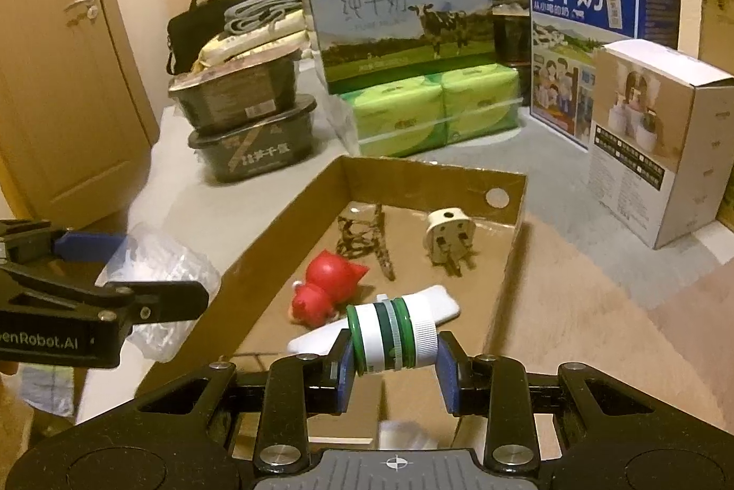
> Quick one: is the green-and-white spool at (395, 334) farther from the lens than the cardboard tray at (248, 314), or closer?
closer
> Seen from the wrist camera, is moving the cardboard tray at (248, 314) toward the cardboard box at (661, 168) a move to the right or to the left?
right
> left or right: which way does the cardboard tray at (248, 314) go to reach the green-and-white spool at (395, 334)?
right
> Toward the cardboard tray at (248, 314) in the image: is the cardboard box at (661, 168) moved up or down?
down
